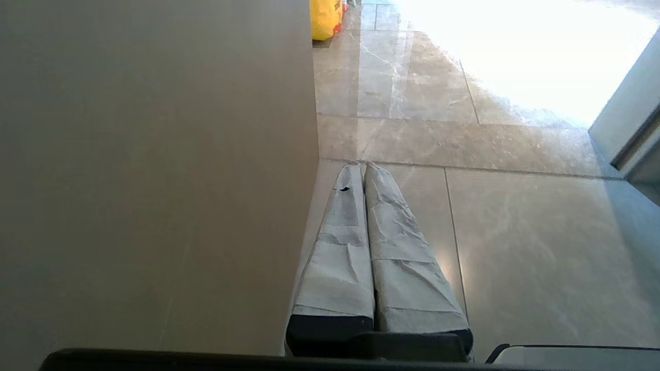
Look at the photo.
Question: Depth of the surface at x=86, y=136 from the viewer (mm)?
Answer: 181 mm.

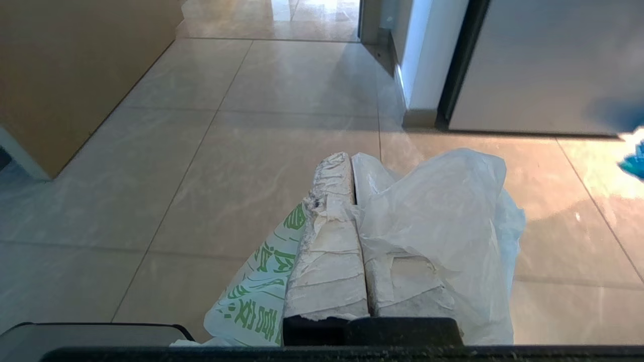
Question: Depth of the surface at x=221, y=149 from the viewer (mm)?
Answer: 1107 mm.

